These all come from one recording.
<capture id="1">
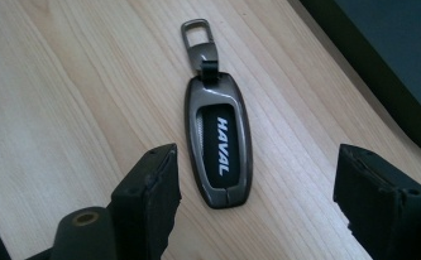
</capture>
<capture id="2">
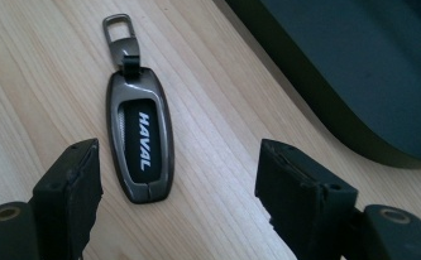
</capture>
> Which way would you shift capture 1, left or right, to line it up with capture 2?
left
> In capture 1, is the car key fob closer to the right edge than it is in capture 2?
yes
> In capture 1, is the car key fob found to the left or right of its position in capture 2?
right
